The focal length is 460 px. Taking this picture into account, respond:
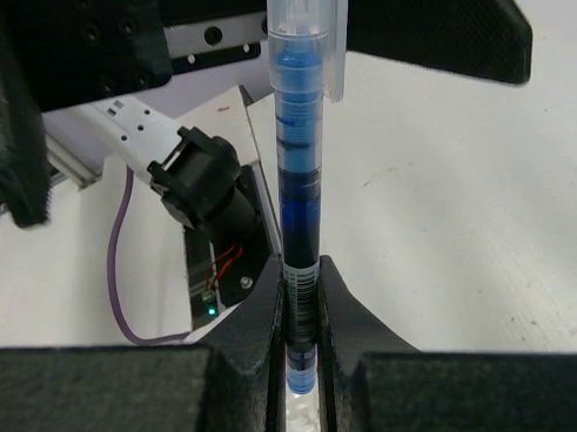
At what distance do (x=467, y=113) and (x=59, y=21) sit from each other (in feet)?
1.603

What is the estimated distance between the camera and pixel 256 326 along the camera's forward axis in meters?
0.088

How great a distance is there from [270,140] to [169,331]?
288 mm

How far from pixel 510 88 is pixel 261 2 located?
18.10 inches

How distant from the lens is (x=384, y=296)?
0.443 m

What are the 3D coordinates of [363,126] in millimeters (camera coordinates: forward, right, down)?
(587, 97, -116)

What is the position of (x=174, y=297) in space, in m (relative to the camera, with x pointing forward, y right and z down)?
(0.558, -0.135, 0.096)

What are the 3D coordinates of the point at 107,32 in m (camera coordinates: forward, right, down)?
(0.130, -0.051, -0.052)

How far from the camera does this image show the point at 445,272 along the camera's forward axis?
0.428 metres

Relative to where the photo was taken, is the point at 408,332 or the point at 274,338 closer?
the point at 274,338

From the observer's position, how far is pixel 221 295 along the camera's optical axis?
1.712ft

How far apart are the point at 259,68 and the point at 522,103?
0.407 metres

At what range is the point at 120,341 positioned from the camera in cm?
55.5

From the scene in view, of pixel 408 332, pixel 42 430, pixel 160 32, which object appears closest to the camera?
pixel 42 430

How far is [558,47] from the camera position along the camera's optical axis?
0.519 m

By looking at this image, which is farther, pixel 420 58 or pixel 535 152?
pixel 535 152

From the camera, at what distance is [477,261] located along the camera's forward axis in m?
0.420

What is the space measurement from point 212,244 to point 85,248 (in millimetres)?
239

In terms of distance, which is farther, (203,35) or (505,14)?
(203,35)

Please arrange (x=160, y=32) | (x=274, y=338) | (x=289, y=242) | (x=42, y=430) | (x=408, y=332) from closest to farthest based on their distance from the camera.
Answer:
(x=42, y=430)
(x=274, y=338)
(x=289, y=242)
(x=160, y=32)
(x=408, y=332)

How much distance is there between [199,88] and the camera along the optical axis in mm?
744

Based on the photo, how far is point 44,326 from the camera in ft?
2.077
